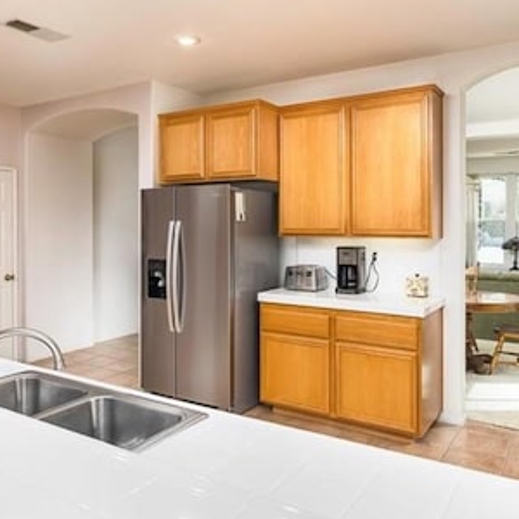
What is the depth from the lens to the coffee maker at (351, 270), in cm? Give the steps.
Opposite edges: (351, 245), (351, 294)
True span parallel to the image plane ≈ 36.1 cm
Span in the image = 294 - 245 = 49 px
Focal length ≈ 530 px
Depth = focal length × true span / span in the image = 530 × 36.1 / 49 = 390.5 cm
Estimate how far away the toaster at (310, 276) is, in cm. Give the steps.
Opposite edges: (283, 276), (330, 279)
True span parallel to the image plane ≈ 36.0 cm
Span in the image = √((330 - 283)² + (279 - 276)²) = 47 px
Depth = focal length × true span / span in the image = 530 × 36.0 / 47 = 406.0 cm
